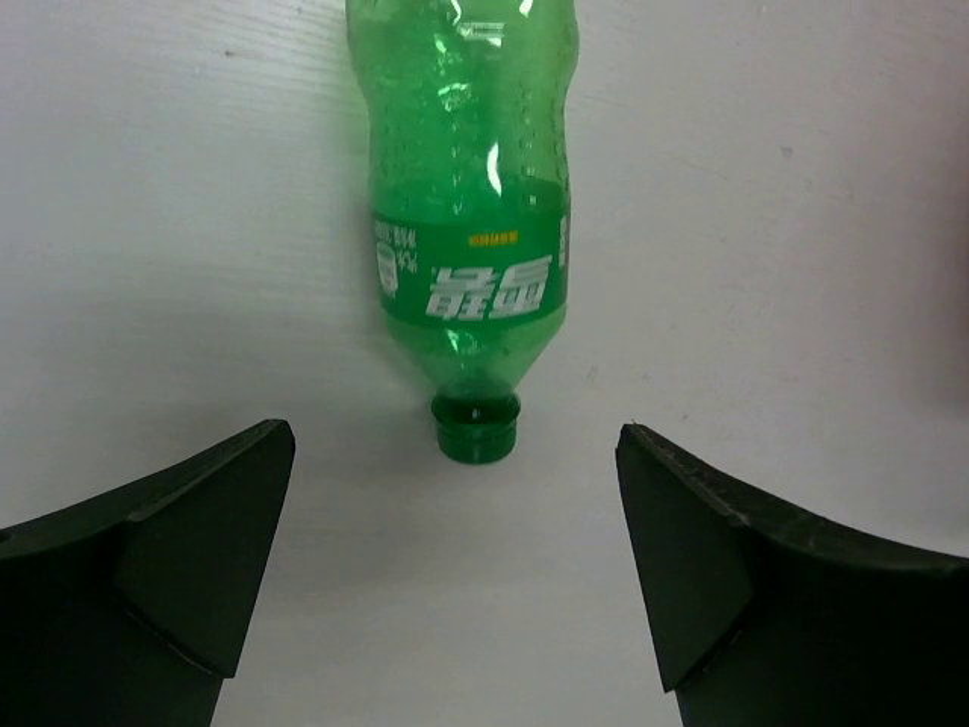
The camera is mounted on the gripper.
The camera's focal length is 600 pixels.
### how far do the fingers have to go forward to get to the green bottle
I need it in cm.
About 4.8 cm.

### how far left-right is the green bottle relative to the hand
I need it in cm.
0.4 cm to the right.

